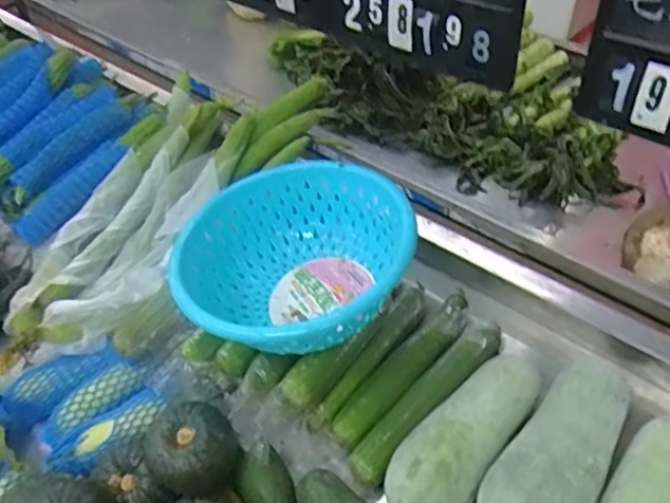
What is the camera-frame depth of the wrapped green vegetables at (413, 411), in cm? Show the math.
Edges: (495, 325), (356, 478)
Real span across the line of sight: about 27.1 cm
Apparent span = sqrt((495 - 356)^2 + (478 - 325)^2) = 207 px
Focal length: about 620 px
Depth = focal length * real span / apparent span = 620 * 27.1 / 207 = 81.2 cm
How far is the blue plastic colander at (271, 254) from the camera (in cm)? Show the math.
Edges: (166, 257), (413, 257)
Real span across the line of sight: about 33.6 cm
Apparent span = 413 - 166 = 247 px
Depth = focal length * real span / apparent span = 620 * 33.6 / 247 = 84.3 cm
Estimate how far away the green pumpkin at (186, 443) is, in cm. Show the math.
Edges: (143, 449), (240, 449)
Real span across the line of sight: about 11.3 cm
Apparent span = 240 - 143 = 97 px
Depth = focal length * real span / apparent span = 620 * 11.3 / 97 = 72.2 cm
